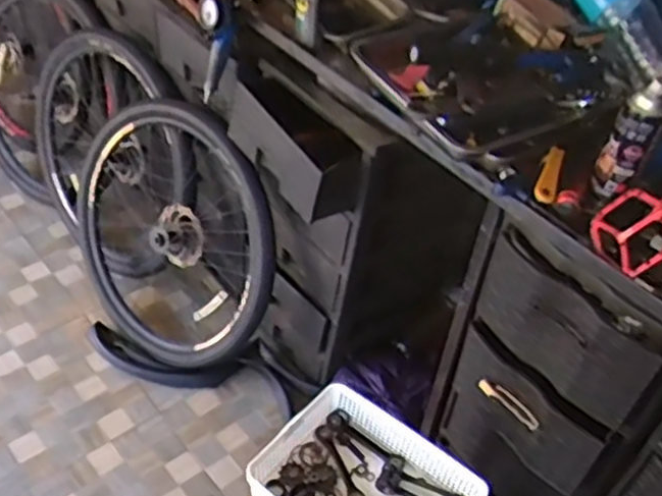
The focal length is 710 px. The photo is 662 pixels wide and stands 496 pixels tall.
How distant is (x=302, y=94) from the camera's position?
4.691 ft

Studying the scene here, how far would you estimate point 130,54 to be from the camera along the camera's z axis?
184.3 centimetres

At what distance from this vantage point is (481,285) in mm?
1193

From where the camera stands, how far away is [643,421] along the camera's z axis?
40.83 inches

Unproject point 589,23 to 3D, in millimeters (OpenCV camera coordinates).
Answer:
(447, -385, 1279)

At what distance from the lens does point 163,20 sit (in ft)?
5.535

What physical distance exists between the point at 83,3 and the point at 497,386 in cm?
158.7

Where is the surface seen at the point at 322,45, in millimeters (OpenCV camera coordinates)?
(-14, -357, 1309)

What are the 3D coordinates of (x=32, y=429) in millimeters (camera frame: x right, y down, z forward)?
(-718, 437, 1680)

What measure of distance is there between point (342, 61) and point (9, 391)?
1.165 meters

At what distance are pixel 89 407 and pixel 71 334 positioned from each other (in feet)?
0.785

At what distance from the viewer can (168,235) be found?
175.3cm

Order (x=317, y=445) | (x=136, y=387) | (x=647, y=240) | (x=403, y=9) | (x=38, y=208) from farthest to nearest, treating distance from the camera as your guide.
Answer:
(x=38, y=208)
(x=136, y=387)
(x=403, y=9)
(x=317, y=445)
(x=647, y=240)

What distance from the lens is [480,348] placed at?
1.210 meters

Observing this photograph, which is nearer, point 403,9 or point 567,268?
point 567,268

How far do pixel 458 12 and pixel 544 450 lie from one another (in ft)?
2.820

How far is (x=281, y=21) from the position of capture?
1452 millimetres

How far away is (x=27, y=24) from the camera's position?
98.30 inches

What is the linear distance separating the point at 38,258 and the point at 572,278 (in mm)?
1643

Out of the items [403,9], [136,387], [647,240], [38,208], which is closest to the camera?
[647,240]

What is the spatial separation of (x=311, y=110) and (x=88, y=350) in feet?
3.022

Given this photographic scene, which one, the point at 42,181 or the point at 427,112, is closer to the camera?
the point at 427,112
